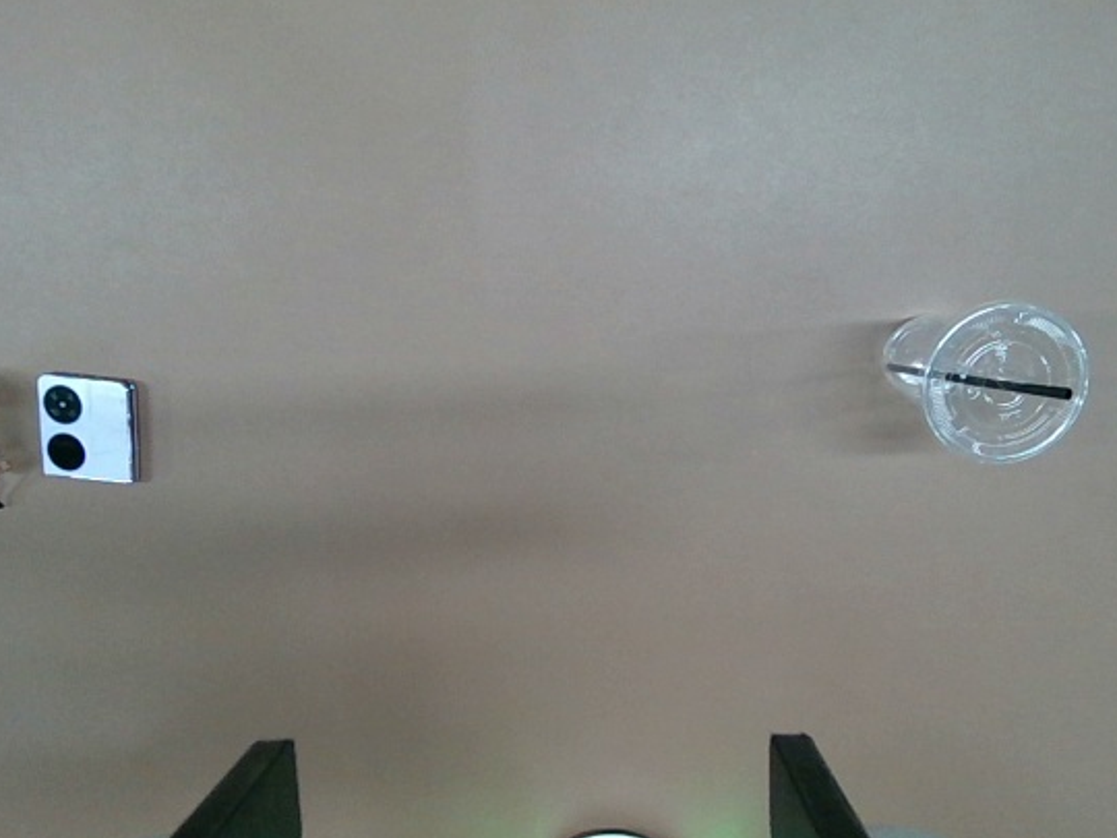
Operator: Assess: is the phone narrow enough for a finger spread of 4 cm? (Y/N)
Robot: N
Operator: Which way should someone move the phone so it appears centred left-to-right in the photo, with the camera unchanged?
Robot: Right
